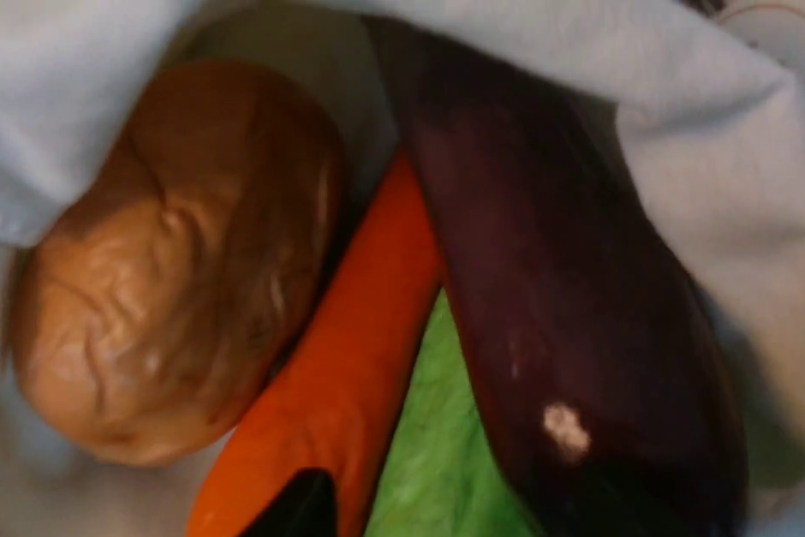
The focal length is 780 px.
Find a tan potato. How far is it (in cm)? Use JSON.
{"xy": [165, 292], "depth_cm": 16.1}
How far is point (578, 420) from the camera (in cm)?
11.5
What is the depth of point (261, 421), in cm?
18.1
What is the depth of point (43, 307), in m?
0.164
